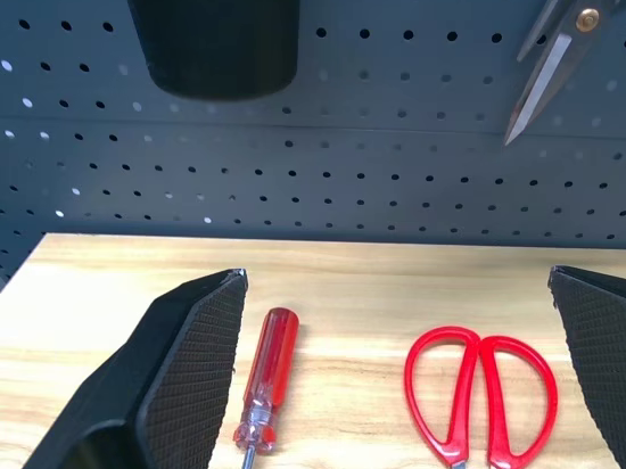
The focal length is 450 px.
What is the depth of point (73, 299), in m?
0.307
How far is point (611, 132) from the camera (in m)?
0.271
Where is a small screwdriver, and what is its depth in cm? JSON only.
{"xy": [254, 435], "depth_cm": 22.1}
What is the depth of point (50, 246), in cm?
34.8
